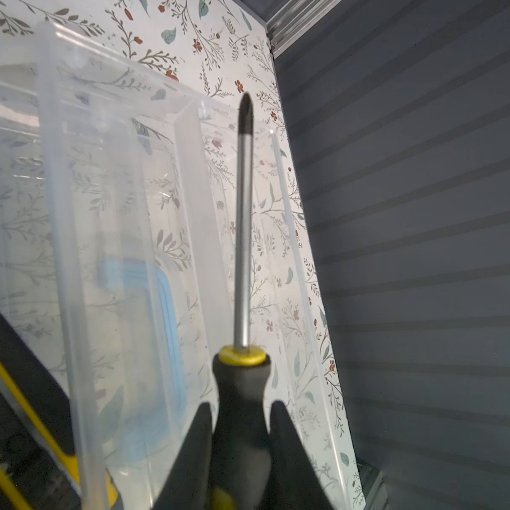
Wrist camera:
[request] To make the blue handle near column 160, row 309 as far from the camera as the black-and-yellow screwdriver near column 242, row 388, which way would the blue handle near column 160, row 309 need to move, toward the camera or away from the camera?
[reply] toward the camera
[request] Coming at the black-and-yellow screwdriver near column 242, row 388 from the same side as the blue handle near column 160, row 309: is that the right or left in the camera image?
[reply] left
[request] If this photo were flipped top-to-bottom, would the blue handle near column 160, row 309 appear to the left or right of the black-and-yellow screwdriver near column 242, row 388?
[reply] left
[request] Suppose scene points in front of the lens get negative z values. Which object's z is the minimum of the two, the blue handle near column 160, row 309 or the black-and-yellow screwdriver near column 242, row 388?
[reply] the blue handle
